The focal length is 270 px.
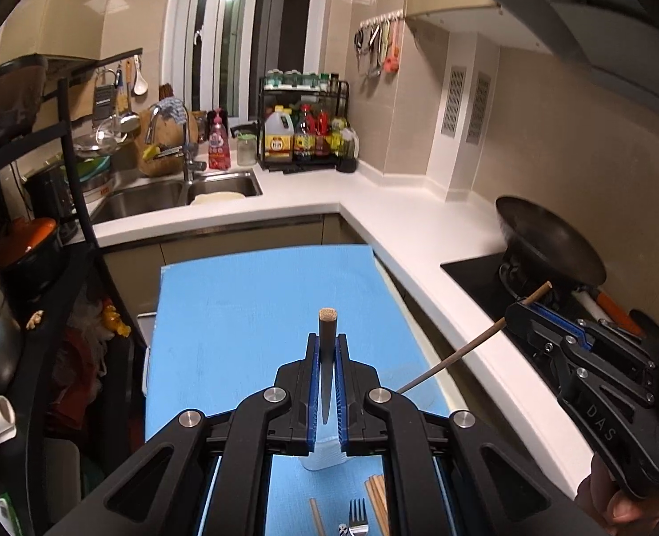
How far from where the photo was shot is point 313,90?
3.337ft

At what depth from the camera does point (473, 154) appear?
90.2 centimetres

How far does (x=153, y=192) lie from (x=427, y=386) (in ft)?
3.922

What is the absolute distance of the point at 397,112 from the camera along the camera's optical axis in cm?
85.9

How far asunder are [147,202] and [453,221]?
3.995 ft

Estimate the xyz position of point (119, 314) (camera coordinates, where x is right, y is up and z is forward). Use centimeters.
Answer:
(-74.1, -16.1, 74.7)

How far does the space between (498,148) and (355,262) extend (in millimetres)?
749

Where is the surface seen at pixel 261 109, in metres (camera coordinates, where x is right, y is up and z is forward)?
(-0.295, 0.695, 1.031)

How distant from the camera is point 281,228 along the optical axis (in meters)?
0.850

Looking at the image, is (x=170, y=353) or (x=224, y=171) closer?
(x=170, y=353)

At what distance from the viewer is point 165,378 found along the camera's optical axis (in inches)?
14.73

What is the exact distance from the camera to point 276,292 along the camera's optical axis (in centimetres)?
56.8

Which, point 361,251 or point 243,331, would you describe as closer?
point 243,331

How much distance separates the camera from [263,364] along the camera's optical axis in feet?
1.407

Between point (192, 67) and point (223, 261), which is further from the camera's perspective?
point (192, 67)

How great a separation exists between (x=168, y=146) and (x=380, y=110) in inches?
33.06

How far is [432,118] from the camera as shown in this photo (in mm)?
906

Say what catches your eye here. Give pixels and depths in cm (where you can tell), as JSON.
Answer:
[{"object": "chopstick", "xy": [326, 335], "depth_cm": 11.0}, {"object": "black wok", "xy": [550, 242], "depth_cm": 56.9}, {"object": "white L-shaped counter", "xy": [417, 237], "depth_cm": 72.3}, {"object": "blue mat", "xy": [248, 322], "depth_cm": 49.7}, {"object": "fork", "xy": [359, 524]}, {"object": "condiment rack", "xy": [305, 130], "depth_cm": 108.0}]
